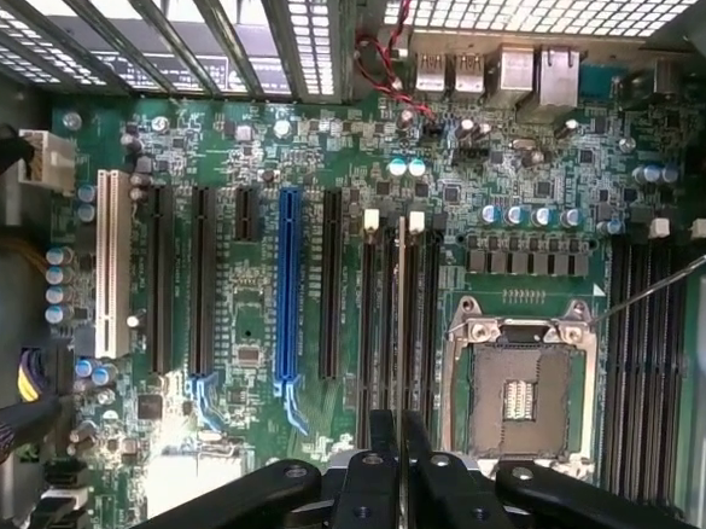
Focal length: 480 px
What's the range from the camera to the surface at (104, 295) (cm)? Just the number.
Answer: 21.5
how far between the surface at (42, 189) and the CPU socket seen at (517, 395)
In cm, please. Just the number.
Answer: 24.8
How do the CPU socket seen at (517, 395) and the surface at (345, 62) compare, which is closer to the camera?
Answer: surface at (345, 62)
Quick sanity check: the surface at (642, 451) more than 10 cm out from the camera? Answer yes or no.
Answer: yes
Tell me how far into the scene the surface at (42, 189) sits, measured from the camera. In cm, please. Just the number.
Answer: 22.3
please estimate depth for the surface at (457, 517)
In cm, please. Just the number.
Answer: 8.1
distance from the surface at (642, 451) to the surface at (104, 295) (cm)? Just the number.
Answer: 27.2
Please compute the straight-line distance between the surface at (345, 62) and the surface at (457, 517). In cm, please. Just the number.
Answer: 16.1
